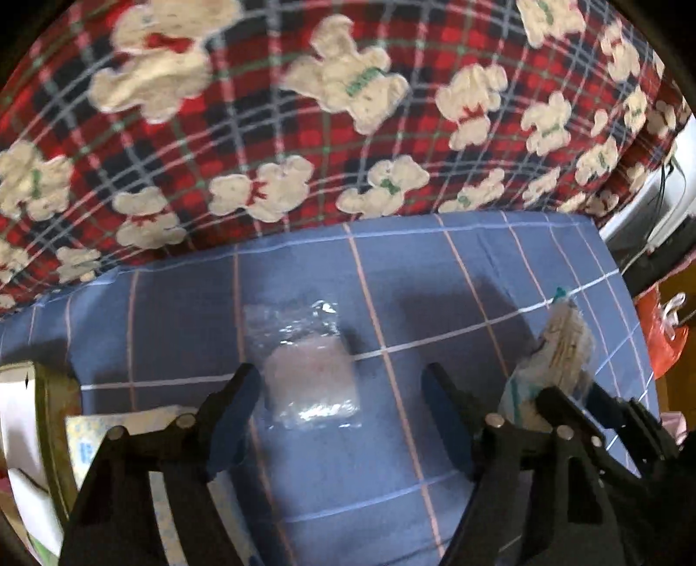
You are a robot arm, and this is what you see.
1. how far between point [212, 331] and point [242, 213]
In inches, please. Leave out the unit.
3.5
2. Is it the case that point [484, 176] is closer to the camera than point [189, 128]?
Nope.
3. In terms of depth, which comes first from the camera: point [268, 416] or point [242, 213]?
point [268, 416]
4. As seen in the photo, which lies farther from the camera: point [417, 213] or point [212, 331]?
point [417, 213]
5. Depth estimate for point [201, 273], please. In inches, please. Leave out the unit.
7.2
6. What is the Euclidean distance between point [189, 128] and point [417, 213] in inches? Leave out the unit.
8.1
